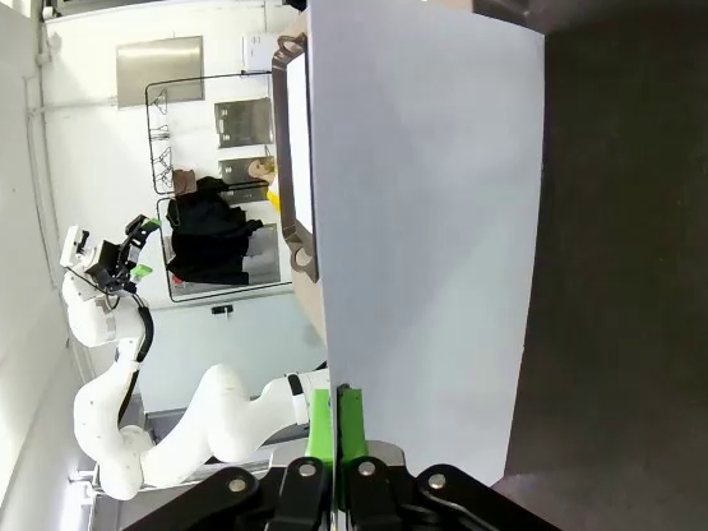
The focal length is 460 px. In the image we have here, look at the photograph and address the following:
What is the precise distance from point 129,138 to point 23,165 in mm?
1036

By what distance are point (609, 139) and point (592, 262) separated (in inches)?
2.44

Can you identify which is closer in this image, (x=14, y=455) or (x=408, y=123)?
(x=408, y=123)

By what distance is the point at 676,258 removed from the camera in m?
0.16

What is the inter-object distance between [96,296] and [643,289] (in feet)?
2.86

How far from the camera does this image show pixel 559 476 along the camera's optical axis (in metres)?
0.25

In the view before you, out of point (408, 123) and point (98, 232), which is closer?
point (408, 123)

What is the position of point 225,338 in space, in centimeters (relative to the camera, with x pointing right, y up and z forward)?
(-138.3, -78.6, 477.0)

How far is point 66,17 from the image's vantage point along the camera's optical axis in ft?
10.56

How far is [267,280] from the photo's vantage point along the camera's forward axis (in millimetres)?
4746

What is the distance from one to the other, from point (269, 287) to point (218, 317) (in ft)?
2.06

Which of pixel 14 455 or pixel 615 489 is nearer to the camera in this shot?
pixel 615 489

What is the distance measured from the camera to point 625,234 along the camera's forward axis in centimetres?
18.9

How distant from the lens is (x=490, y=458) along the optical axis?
262 millimetres

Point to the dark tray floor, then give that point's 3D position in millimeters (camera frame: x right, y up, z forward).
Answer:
[639, 280], at (131, -6, 183)

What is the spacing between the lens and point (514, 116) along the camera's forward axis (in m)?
0.20

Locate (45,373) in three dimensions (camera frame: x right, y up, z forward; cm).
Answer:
(-258.6, -89.0, 317.4)

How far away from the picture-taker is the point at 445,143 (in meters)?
0.17
